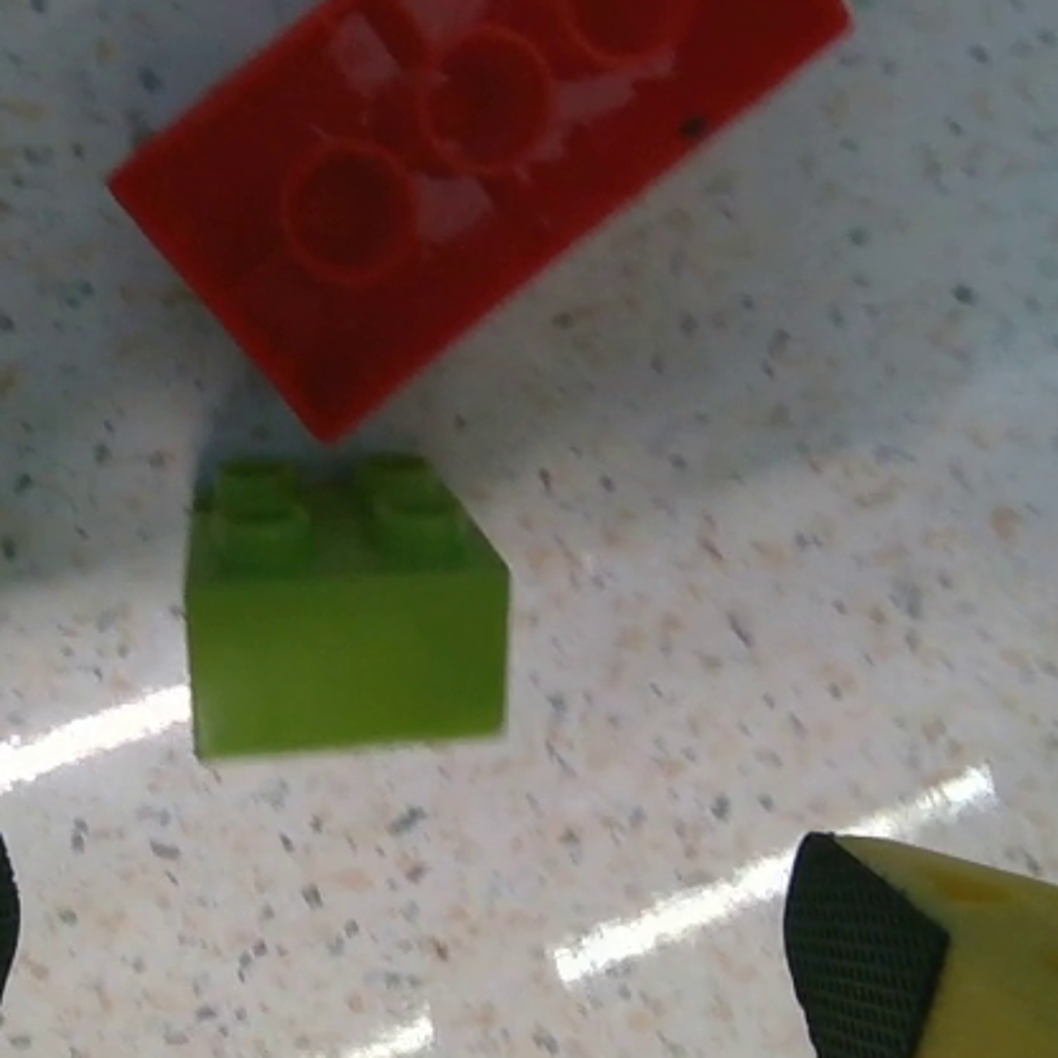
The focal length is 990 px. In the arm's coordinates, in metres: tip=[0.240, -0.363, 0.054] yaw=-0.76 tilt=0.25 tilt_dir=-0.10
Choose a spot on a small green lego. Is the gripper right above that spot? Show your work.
Small green lego: at (344, 604)
Going straight down, the gripper lands at: (339, 681)
Gap right in the image ~ -0.004 m
Gap up in the image ~ 0.024 m
Image right, in the arm's axes = (cos(yaw), sin(yaw)) = (cos(-0.76), sin(-0.76)) = (0.725, -0.689)
Image up, in the arm's axes = (-sin(yaw), cos(yaw)) = (0.689, 0.725)
Move = gap right * image right + gap up * image up = -0.004 * (0.725, -0.689) + 0.024 * (0.689, 0.725) = (0.014, 0.020) m
Target = tip + move = (0.240, -0.363) + (0.014, 0.020) = (0.254, -0.343) m
Length of the move = sqrt(0.014**2 + 0.020**2) = 0.024 m
Lined up (within 0.02 m)? 0.024 >= 0.02, so no
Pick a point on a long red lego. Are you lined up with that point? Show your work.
Long red lego: at (476, 128)
Going straight down, the gripper lands at: (339, 681)
Gap right in the image ~ 0.011 m
Gap up in the image ~ 0.067 m
Image right, in the arm's axes = (cos(yaw), sin(yaw)) = (cos(-0.76), sin(-0.76)) = (0.725, -0.689)
Image up, in the arm's axes = (-sin(yaw), cos(yaw)) = (0.689, 0.725)
Move = gap right * image right + gap up * image up = 0.011 * (0.725, -0.689) + 0.067 * (0.689, 0.725) = (0.054, 0.041) m
Target = tip + move = (0.240, -0.363) + (0.054, 0.041) = (0.294, -0.322) m
Length of the move = sqrt(0.054**2 + 0.041**2) = 0.068 m
Lined up (within 0.02 m)? 0.068 >= 0.02, so no
